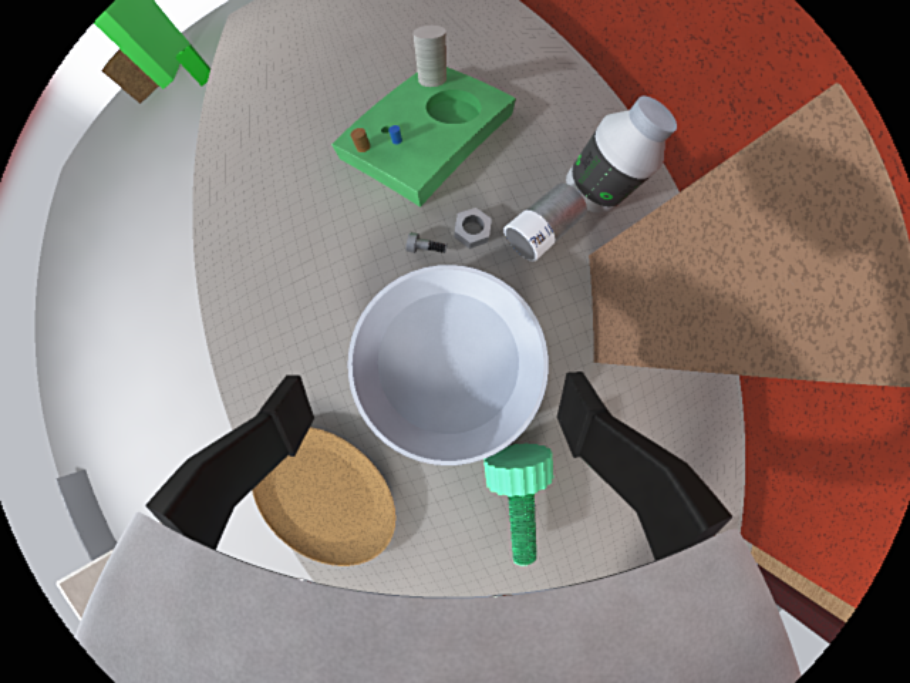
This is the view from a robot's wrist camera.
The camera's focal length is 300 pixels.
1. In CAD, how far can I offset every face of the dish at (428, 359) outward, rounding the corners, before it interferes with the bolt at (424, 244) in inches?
~0.9 in
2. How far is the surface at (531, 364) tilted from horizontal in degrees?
~74°
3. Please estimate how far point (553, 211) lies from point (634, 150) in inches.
~2.9 in
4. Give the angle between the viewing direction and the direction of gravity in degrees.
~2°
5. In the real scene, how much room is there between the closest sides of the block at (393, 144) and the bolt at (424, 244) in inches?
~1.0 in
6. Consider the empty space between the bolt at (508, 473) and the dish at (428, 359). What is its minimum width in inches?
~0.3 in
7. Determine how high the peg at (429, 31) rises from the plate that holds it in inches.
~2.2 in
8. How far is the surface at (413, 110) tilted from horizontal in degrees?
~0°
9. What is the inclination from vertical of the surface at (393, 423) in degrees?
~18°
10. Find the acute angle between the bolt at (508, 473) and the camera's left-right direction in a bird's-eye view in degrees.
~83°
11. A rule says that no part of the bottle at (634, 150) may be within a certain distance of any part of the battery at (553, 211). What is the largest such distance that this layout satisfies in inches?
~0.5 in
